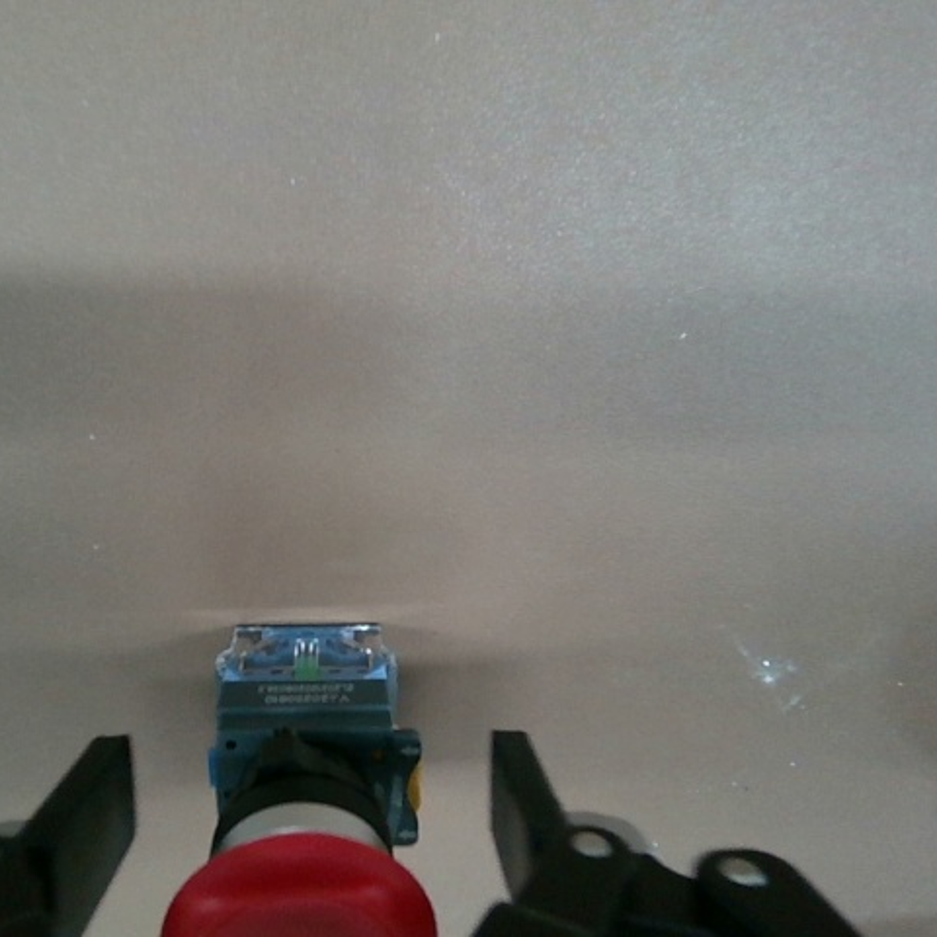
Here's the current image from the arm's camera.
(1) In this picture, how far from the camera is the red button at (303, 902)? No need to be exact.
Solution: around 0.10 m
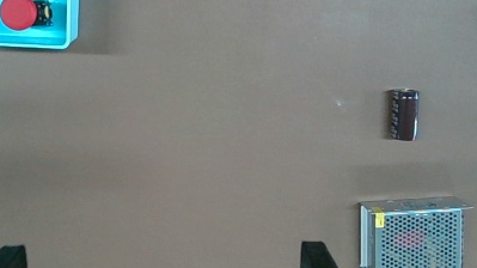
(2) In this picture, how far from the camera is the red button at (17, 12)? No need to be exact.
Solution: around 0.48 m
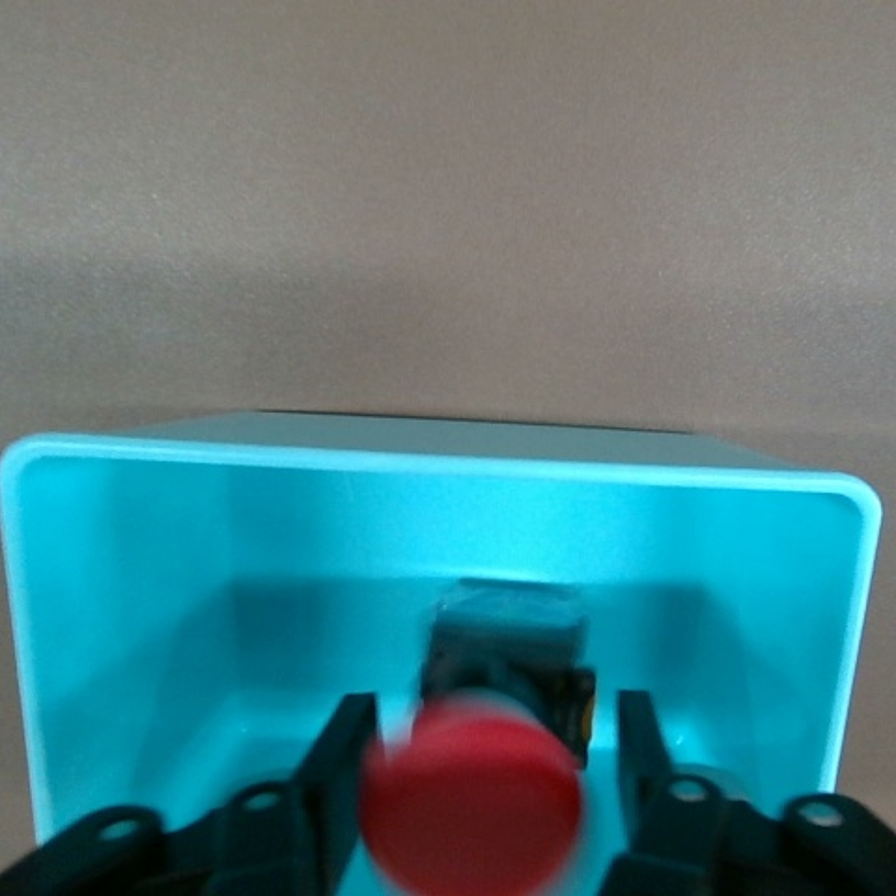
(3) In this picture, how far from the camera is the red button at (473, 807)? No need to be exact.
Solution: around 0.12 m
